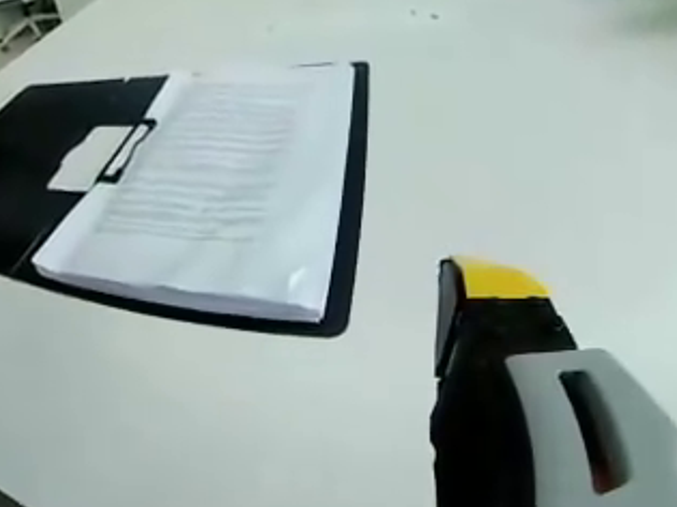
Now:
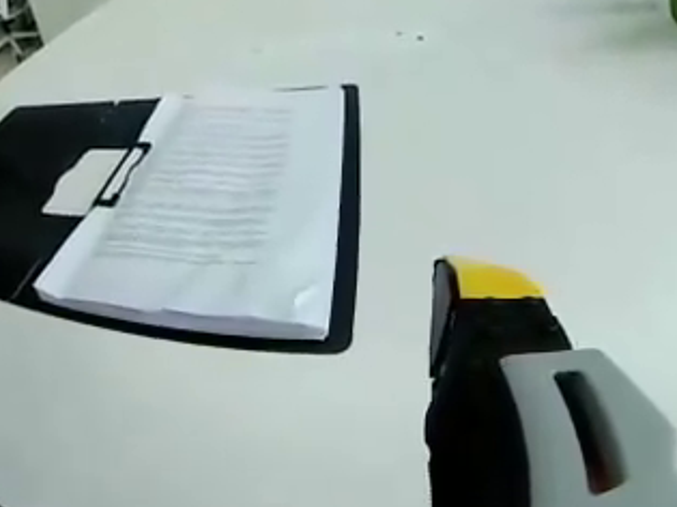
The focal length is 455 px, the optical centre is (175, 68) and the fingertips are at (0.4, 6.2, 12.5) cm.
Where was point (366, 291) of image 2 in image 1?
[363, 273]
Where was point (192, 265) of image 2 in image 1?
[191, 241]
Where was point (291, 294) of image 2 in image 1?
[287, 273]
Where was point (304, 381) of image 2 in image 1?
[301, 363]
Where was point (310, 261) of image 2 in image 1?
[309, 239]
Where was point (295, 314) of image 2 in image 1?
[290, 295]
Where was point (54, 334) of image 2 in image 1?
[52, 309]
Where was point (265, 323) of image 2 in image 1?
[261, 303]
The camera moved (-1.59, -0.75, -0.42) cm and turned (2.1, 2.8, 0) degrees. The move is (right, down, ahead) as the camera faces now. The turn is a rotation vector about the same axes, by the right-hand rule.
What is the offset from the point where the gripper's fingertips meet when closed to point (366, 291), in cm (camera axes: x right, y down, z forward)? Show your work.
Match in image 1: (363, 273)
Lens distortion: too large to triangulate
Depth ≈ 24.9 cm
Right of the camera ≈ 12.3 cm
Down from the camera ≈ 14.4 cm
From the fingertips = (right, down, depth) - fingertips = (12.3, 14.4, 24.9) - (0.4, 6.2, 12.5) = (11.9, 8.2, 12.4) cm
Between the fingers? no
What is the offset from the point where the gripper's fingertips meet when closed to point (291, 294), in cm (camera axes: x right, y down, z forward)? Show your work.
Match in image 1: (287, 273)
Lens distortion: too large to triangulate
Depth ≈ 25.3 cm
Right of the camera ≈ 7.3 cm
Down from the camera ≈ 14.2 cm
From the fingertips = (right, down, depth) - fingertips = (7.3, 14.2, 25.3) - (0.4, 6.2, 12.5) = (6.9, 8.0, 12.8) cm
Between the fingers? no
